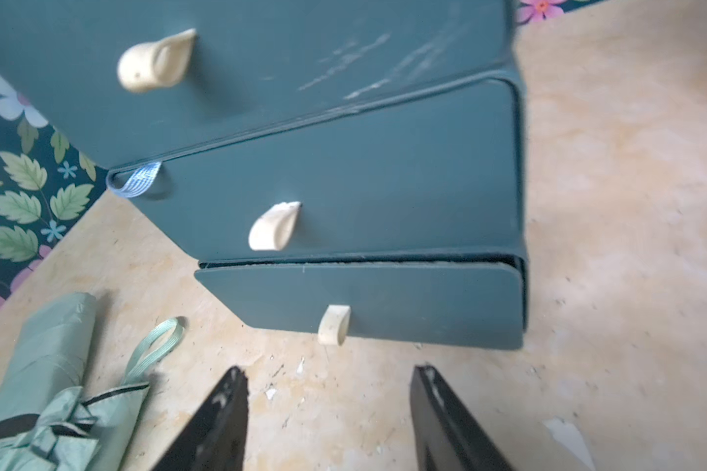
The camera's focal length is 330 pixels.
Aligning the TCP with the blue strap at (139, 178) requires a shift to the left.
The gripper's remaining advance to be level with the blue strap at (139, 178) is 7.4 cm.
